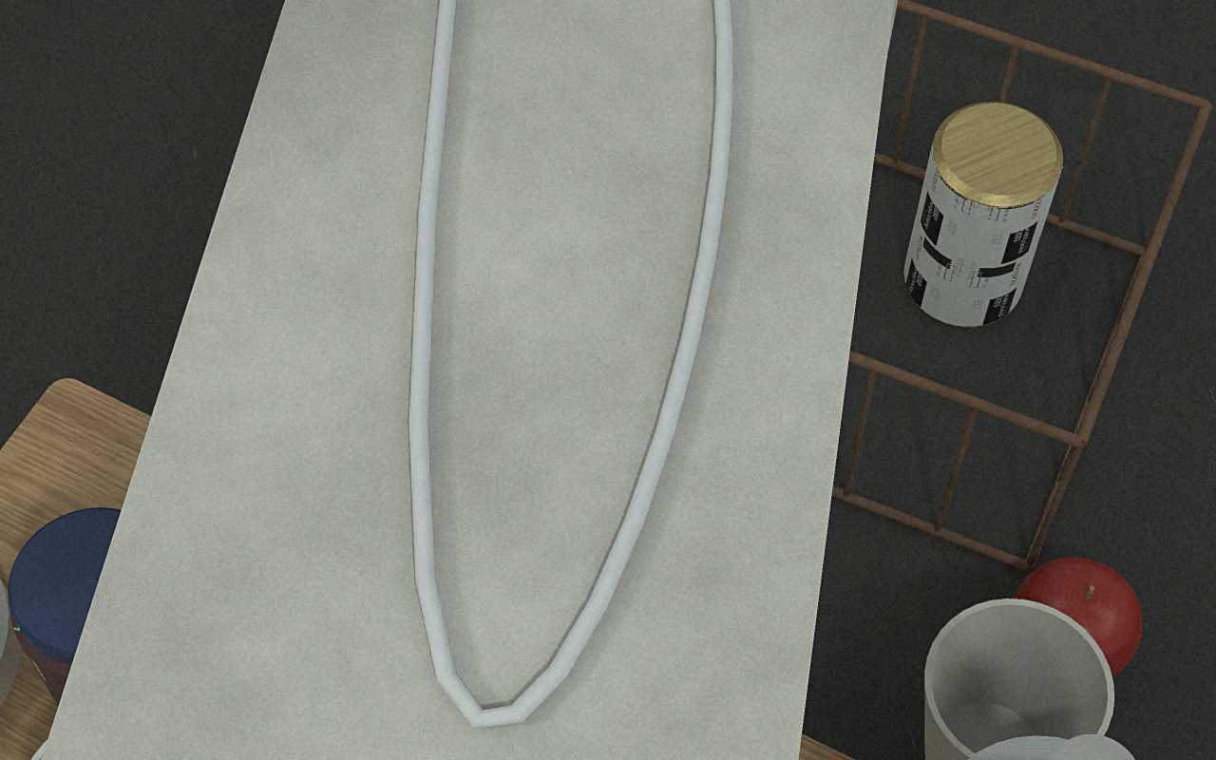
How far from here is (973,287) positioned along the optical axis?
1092 mm

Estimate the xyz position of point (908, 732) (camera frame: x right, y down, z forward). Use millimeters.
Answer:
(148, 173, 1011)

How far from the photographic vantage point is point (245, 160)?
50.3 cm

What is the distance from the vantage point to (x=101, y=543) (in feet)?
3.071

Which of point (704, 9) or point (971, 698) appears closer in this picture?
point (704, 9)

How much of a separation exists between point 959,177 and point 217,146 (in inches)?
17.09

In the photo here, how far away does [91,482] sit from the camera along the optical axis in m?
1.079

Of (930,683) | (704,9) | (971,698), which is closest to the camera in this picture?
(704,9)

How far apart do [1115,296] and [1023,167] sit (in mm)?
142

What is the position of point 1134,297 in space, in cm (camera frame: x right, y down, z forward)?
(25.0, -3.9, 97.6)

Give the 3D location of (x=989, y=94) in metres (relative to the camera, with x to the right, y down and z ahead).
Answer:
(0.225, -0.168, 1.212)

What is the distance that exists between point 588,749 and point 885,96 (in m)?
0.839

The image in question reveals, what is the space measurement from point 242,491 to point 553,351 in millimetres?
78

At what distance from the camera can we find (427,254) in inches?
19.06

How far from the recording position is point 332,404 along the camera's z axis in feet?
1.536

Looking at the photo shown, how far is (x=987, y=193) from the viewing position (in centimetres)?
102.7

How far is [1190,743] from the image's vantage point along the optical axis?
100.9cm

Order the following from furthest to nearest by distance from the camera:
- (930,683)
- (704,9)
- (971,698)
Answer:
(971,698) > (930,683) > (704,9)

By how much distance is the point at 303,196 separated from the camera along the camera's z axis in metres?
0.497

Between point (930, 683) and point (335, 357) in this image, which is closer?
point (335, 357)

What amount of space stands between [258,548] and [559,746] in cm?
8.0

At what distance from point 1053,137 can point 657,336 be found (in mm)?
617
